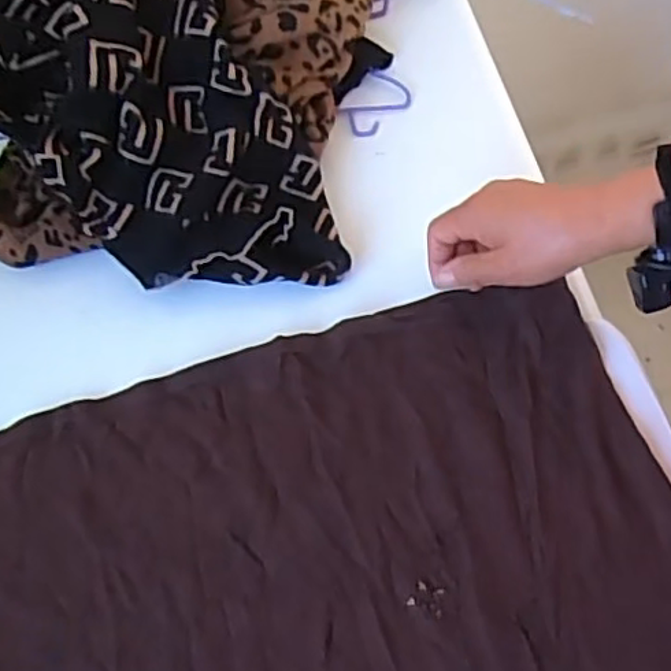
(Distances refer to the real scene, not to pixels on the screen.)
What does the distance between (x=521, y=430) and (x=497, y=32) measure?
78.5cm

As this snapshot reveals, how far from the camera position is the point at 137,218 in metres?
0.588

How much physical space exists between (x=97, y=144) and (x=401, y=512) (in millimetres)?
327

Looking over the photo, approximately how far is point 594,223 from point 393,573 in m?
0.251

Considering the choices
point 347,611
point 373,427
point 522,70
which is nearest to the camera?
point 347,611

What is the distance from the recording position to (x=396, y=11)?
699 mm

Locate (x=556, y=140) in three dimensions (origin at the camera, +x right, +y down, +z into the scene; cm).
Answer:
(36.6, -32.1, 124.9)

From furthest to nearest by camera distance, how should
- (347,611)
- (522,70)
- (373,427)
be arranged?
(522,70) → (373,427) → (347,611)

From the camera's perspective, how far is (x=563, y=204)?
0.476 meters

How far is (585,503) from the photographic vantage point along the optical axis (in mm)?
481

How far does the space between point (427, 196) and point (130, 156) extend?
0.709 ft

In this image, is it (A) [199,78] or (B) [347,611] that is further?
(A) [199,78]

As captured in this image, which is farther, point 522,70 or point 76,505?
point 522,70

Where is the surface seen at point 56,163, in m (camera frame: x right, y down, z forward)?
(-0.182, -0.115, 0.564)

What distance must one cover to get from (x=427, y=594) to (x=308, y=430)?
0.448 feet

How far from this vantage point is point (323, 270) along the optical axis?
585 mm

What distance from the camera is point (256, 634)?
0.485m

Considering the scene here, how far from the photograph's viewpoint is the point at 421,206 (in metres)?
0.607

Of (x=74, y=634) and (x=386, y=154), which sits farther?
(x=386, y=154)

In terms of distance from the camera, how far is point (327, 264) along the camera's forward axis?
1.917 ft

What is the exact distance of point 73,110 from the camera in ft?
1.852

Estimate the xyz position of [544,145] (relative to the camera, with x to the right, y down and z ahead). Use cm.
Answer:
(34.5, -31.2, 125.0)

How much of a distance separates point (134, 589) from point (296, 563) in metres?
0.101
